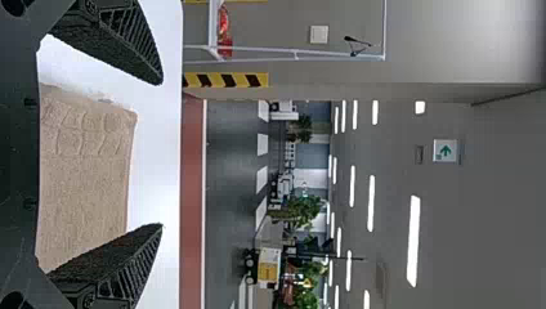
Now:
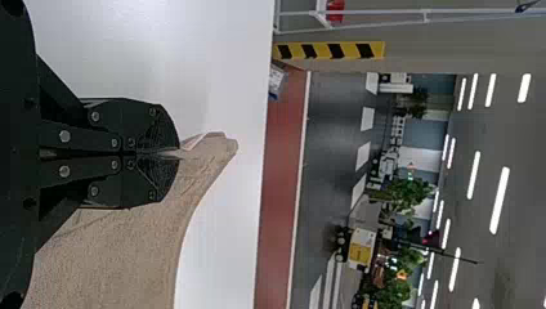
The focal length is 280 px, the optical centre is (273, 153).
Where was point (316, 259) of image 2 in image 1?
[227, 285]
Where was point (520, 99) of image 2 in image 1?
[374, 122]
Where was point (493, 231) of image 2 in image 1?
[370, 229]
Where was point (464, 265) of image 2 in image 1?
[354, 264]
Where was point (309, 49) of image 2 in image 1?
[204, 78]
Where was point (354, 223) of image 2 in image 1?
[260, 243]
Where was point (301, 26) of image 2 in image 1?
[195, 58]
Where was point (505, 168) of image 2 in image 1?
[371, 176]
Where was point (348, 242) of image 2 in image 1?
[256, 263]
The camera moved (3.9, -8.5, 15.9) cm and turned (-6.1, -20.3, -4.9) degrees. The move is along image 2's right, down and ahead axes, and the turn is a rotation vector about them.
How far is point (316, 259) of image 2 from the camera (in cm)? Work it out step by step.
Match in image 1: (227, 285)
Lens distortion: small
Without the rotation = (227, 285) rotated by (6.1, 20.3, 4.9) degrees = (318, 250)
Shift in y = 250 − 259 = -9 px, too small to triangulate
Depth by eye ≈ 427.1 cm
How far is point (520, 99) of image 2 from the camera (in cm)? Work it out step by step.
Match in image 1: (374, 122)
Lens distortion: small
Without the rotation = (374, 122) rotated by (6.1, 20.3, 4.9) degrees = (517, 96)
Shift in x = 517 − 520 = -3 px, too small to triangulate
Depth by eye ≈ 485.7 cm
